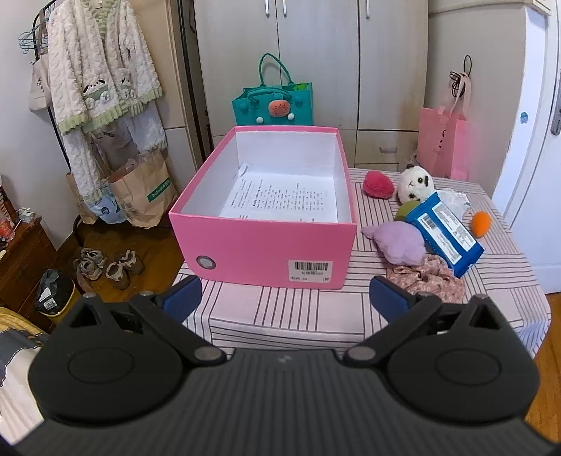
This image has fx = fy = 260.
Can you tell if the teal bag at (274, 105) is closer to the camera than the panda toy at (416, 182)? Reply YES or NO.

NO

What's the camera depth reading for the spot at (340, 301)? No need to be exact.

31 centimetres

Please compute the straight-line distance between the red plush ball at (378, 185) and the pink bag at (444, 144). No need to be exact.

60 centimetres

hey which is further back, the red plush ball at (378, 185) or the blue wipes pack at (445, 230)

the red plush ball

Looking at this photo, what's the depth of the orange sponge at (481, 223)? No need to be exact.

36 centimetres

